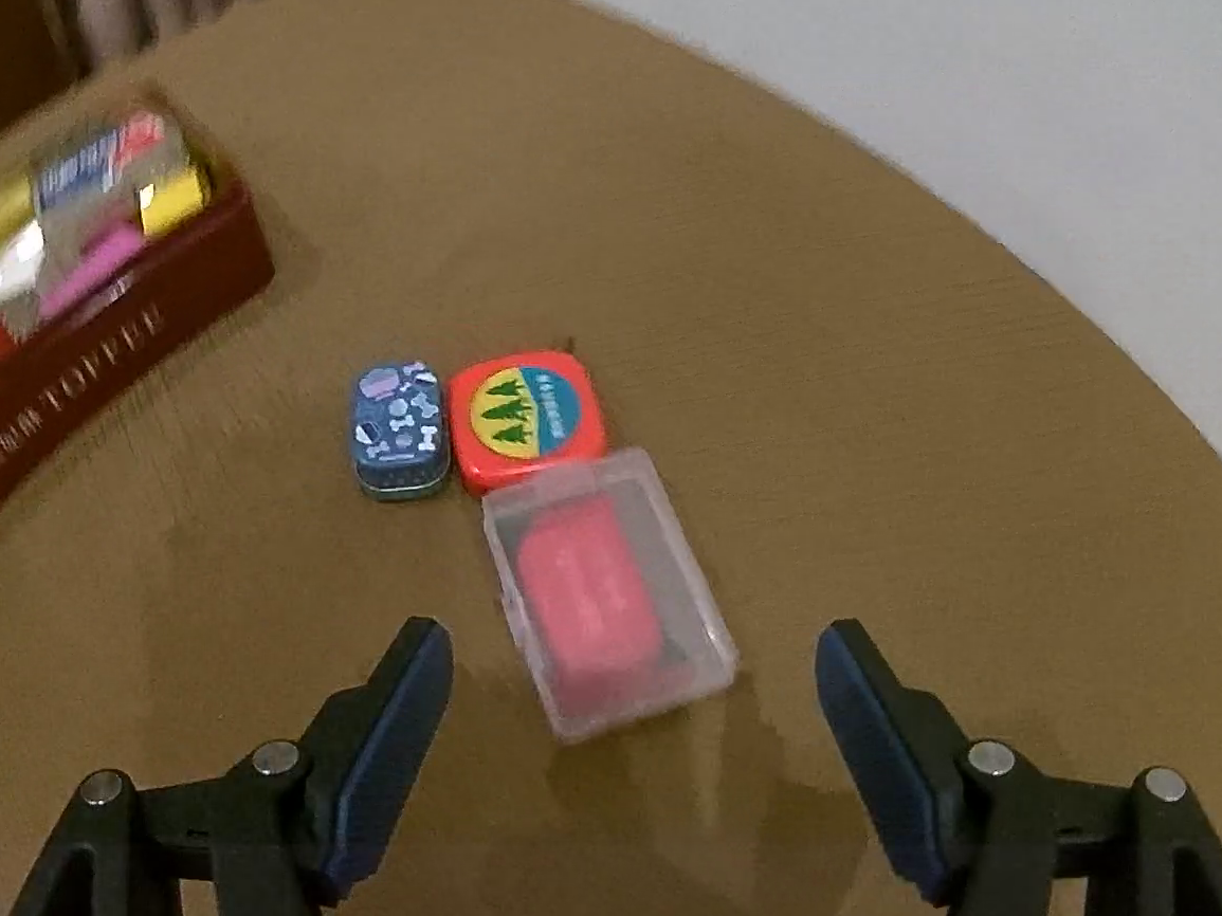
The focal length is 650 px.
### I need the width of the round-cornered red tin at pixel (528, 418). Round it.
roughly 5 cm

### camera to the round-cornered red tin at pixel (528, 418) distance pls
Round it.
roughly 20 cm

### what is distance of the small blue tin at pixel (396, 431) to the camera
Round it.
roughly 19 cm

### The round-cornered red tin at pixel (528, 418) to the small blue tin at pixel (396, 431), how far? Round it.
roughly 4 cm

